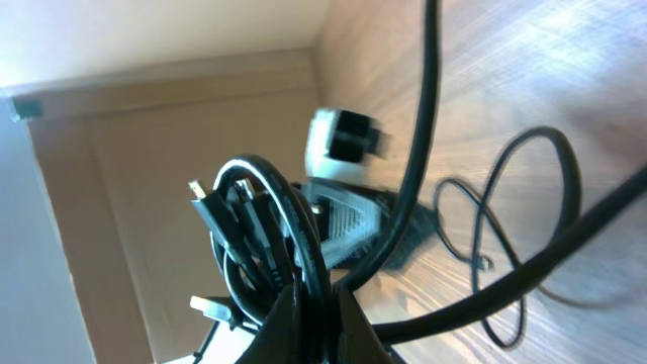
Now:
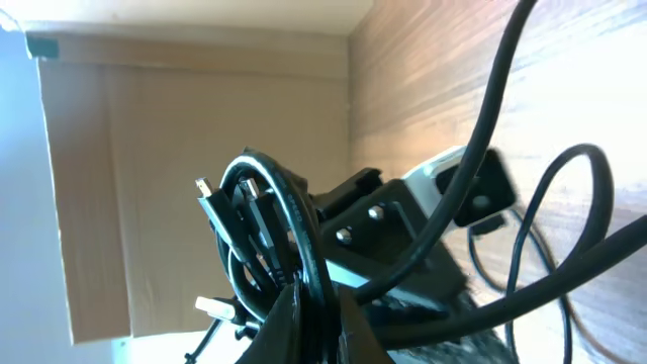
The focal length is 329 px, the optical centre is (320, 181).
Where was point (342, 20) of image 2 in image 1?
[300, 35]
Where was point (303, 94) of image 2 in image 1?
[277, 109]
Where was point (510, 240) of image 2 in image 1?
[468, 216]
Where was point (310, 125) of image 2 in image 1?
[289, 137]
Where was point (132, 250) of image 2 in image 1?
[142, 282]
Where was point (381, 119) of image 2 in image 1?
hidden
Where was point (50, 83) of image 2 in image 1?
[39, 140]
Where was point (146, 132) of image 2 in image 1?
[136, 170]
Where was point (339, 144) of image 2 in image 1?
hidden
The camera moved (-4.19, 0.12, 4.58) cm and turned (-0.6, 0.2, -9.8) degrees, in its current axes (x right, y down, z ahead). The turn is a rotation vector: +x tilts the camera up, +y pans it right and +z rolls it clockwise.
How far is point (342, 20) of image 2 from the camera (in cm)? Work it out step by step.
Same point in image 1: (300, 35)
Lens distortion: small
Without the rotation = (300, 35) rotated by (0.6, -0.2, 9.8) degrees = (324, 29)
Shift in x = 324 - 342 = -18 px
Pixels from centre = 324 - 320 = 4 px
Depth = (focal length * move right - pixels from centre * move ahead) / shift = (329 * (-4.19) - 4 * 4.58) / (-18) = (-1378.51 - 18.32) / (-18) = -1396.83 / (-18) = 77.6 cm
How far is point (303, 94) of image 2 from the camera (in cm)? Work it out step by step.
Same point in image 1: (277, 109)
Lens distortion: small
Without the rotation = (277, 109) rotated by (0.6, -0.2, 9.8) degrees = (289, 99)
Shift in x = 289 - 303 = -14 px
Pixels from centre = 289 - 320 = -31 px
Depth = (focal length * move right - pixels from centre * move ahead) / shift = (329 * (-4.19) - (-31) * 4.58) / (-14) = (-1378.51 - (-141.98)) / (-14) = -1236.53 / (-14) = 88.3 cm
